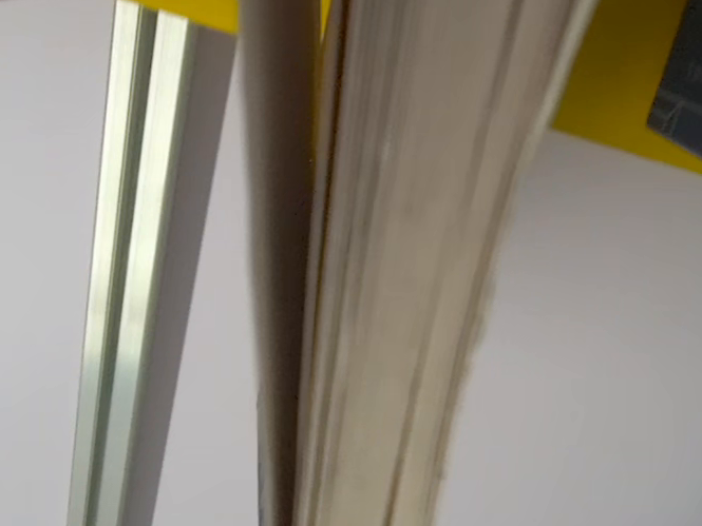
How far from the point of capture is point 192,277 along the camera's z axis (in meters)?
0.358

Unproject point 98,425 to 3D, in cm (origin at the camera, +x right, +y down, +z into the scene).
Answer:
(-13.3, 8.0, 35.8)

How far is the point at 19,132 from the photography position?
322mm

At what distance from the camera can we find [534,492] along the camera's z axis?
16.46 inches

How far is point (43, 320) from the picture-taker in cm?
35.6

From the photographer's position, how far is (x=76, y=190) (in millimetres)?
332

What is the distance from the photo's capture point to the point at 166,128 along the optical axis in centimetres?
30.5

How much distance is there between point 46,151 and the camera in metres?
0.326

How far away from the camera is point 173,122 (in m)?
0.304

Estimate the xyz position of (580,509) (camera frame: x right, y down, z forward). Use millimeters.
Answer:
(137, 141, 424)

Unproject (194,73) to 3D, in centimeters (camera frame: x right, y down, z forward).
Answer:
(-6.8, -7.4, 31.8)

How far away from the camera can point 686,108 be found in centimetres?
23.3
